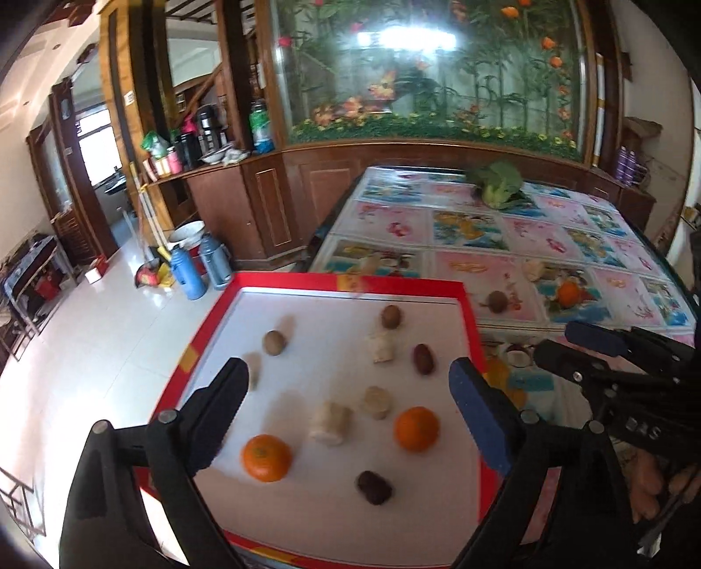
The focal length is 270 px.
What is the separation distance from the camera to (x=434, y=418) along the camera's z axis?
161 millimetres

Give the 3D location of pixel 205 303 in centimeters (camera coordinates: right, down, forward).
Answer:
(-86.5, 8.9, 148.2)

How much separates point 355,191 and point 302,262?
0.813 ft

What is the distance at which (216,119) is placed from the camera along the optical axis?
131.0 cm

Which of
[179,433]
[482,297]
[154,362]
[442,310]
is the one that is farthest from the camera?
[154,362]

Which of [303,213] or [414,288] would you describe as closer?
[414,288]

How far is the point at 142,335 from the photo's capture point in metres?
1.303

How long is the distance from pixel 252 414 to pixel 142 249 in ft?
7.308

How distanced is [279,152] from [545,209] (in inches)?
50.10

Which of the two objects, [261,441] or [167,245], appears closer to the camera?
[261,441]

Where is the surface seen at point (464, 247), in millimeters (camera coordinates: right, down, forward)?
(175, -62, 375)

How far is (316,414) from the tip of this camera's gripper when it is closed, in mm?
69

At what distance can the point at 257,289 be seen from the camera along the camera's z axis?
30.9cm

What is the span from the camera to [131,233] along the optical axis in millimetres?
2746

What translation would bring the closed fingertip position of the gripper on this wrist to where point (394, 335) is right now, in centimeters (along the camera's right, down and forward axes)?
(4.5, 0.9, 11.9)

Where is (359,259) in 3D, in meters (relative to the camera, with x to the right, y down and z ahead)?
(0.016, -0.039, 0.362)

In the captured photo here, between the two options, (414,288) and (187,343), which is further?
(187,343)

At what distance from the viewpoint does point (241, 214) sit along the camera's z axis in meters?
1.415

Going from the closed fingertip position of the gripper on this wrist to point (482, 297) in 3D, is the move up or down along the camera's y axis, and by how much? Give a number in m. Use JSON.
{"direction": "up", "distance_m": 0.024}

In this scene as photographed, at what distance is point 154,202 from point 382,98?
64.70 inches

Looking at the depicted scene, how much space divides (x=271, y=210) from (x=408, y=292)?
4.454 ft

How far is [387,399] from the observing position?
18.5cm

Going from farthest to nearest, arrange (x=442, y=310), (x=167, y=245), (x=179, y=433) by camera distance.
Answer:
(x=167, y=245), (x=442, y=310), (x=179, y=433)

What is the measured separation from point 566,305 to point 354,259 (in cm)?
28.9

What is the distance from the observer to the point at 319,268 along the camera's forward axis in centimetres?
34.6

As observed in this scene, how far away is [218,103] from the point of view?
126.9 cm

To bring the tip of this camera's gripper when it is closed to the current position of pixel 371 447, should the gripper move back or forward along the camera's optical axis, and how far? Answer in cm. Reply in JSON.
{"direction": "forward", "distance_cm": 3.8}
